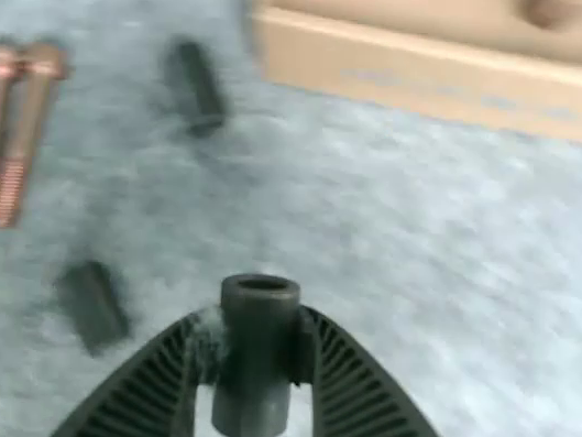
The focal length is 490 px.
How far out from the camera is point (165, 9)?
0.213 meters

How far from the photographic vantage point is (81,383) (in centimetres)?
19.2

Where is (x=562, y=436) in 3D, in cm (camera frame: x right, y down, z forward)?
(10.3, 8.2, 18.8)

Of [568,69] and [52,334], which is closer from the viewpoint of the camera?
[568,69]

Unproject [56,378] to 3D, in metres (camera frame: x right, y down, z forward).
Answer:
(-0.092, 0.063, 0.192)

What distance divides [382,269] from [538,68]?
0.288 ft

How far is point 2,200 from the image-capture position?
7.78 inches

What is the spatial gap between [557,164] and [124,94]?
18.0 cm

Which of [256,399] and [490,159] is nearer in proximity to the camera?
[256,399]

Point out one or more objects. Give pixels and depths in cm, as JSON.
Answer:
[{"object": "black sleeve", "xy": [256, 359], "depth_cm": 11.3}]

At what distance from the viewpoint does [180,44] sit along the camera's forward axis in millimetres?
201

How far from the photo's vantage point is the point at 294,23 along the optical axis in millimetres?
165

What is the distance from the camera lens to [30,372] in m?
0.193

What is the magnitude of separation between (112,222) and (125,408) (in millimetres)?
126

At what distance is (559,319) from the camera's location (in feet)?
0.639

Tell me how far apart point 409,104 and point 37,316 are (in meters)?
0.172

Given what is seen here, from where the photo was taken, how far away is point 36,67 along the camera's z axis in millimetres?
201
